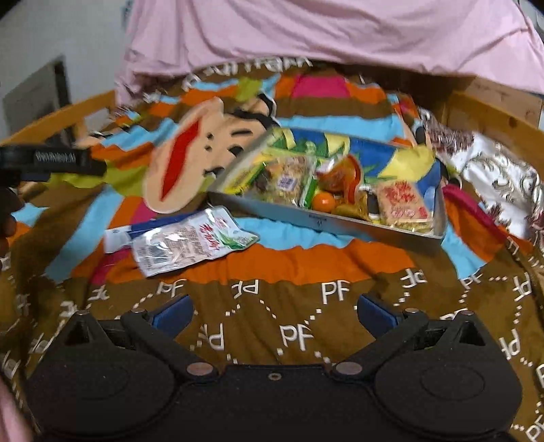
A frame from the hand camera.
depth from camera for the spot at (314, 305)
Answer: 9.5 in
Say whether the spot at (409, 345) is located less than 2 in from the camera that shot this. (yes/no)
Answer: No
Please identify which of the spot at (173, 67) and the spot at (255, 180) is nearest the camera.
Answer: The spot at (255, 180)
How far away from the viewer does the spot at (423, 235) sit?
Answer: 10.5 in
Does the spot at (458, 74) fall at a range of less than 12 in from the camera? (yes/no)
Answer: No
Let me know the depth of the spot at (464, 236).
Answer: 11.4 in
